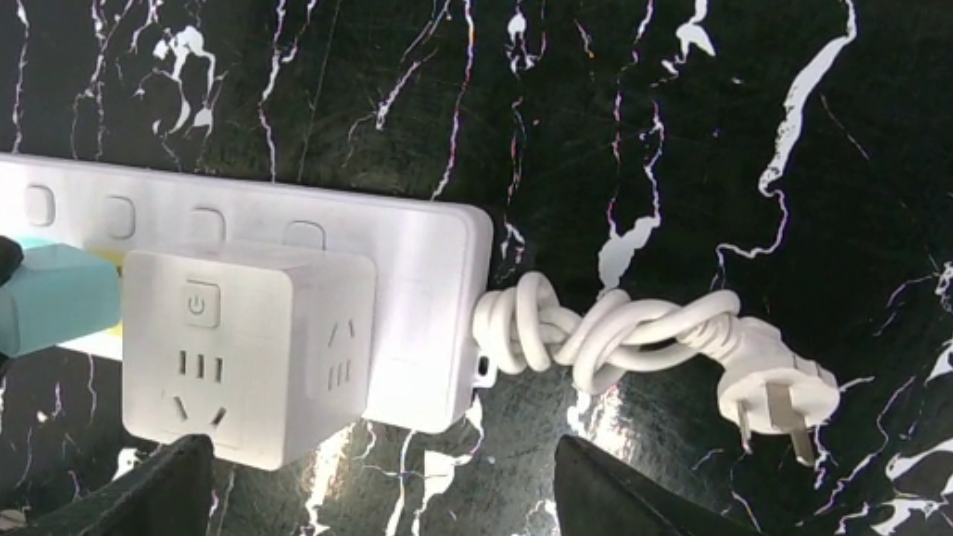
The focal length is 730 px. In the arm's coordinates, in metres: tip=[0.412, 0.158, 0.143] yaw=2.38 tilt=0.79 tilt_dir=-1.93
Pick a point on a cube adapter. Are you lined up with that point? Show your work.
Cube adapter: at (243, 353)
Going straight down, the gripper lands at: (499, 368)
Gap right in the picture ≈ -0.058 m
Gap up in the picture ≈ 0.012 m
Picture right, in the arm's axes = (cos(yaw), sin(yaw)) = (cos(2.38), sin(2.38)) = (-0.724, 0.690)
Picture up, in the arm's axes = (-sin(yaw), cos(yaw)) = (-0.690, -0.724)
Move = gap right · picture right + gap up · picture up = -0.058 · (-0.724, 0.690) + 0.012 · (-0.690, -0.724) = (0.034, -0.049) m
New position = tip + move = (0.412, 0.158) + (0.034, -0.049) = (0.446, 0.109) m
Length of the move = √(0.034² + (-0.049)²) = 0.060 m
Lined up (within 0.02 m)? 0.060 ≥ 0.02, so no
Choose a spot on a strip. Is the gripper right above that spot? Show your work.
Strip: at (162, 204)
Going straight down, the gripper lands at: (499, 368)
Gap right in the picture ≈ -0.130 m
Gap up in the picture ≈ 0.058 m
Picture right, in the arm's axes = (cos(yaw), sin(yaw)) = (cos(2.38), sin(2.38)) = (-0.724, 0.690)
Picture up, in the arm's axes = (-sin(yaw), cos(yaw)) = (-0.690, -0.724)
Move = gap right · picture right + gap up · picture up = -0.130 · (-0.724, 0.690) + 0.058 · (-0.690, -0.724) = (0.054, -0.132) m
New position = tip + move = (0.412, 0.158) + (0.054, -0.132) = (0.466, 0.026) m
Length of the move = √(0.054² + (-0.132)²) = 0.143 m
Lined up (within 0.02 m)? 0.143 ≥ 0.02, so no
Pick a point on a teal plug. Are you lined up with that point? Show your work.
Teal plug: at (50, 303)
Going straight down, the gripper lands at: (499, 368)
Gap right in the picture ≈ -0.144 m
Gap up in the picture ≈ 0.023 m
Picture right, in the arm's axes = (cos(yaw), sin(yaw)) = (cos(2.38), sin(2.38)) = (-0.724, 0.690)
Picture up, in the arm's axes = (-sin(yaw), cos(yaw)) = (-0.690, -0.724)
Move = gap right · picture right + gap up · picture up = -0.144 · (-0.724, 0.690) + 0.023 · (-0.690, -0.724) = (0.088, -0.116) m
New position = tip + move = (0.412, 0.158) + (0.088, -0.116) = (0.500, 0.042) m
Length of the move = √(0.088² + (-0.116)²) = 0.146 m
Lined up (within 0.02 m)? 0.146 ≥ 0.02, so no
